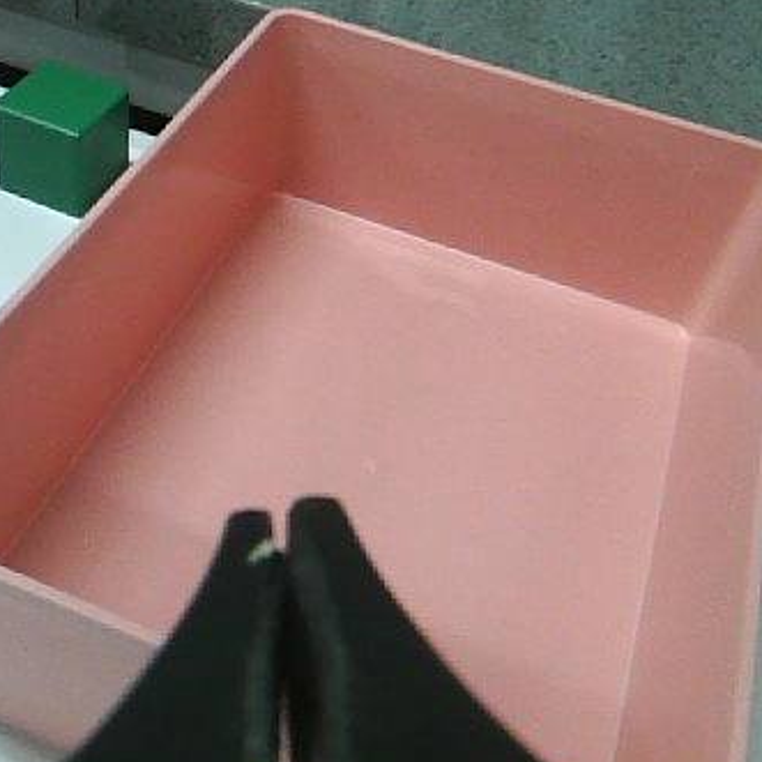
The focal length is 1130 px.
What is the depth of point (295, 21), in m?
0.516
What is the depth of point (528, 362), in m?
0.506
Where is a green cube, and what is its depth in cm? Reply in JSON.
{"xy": [63, 123], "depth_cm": 52.9}
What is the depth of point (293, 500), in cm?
43.4
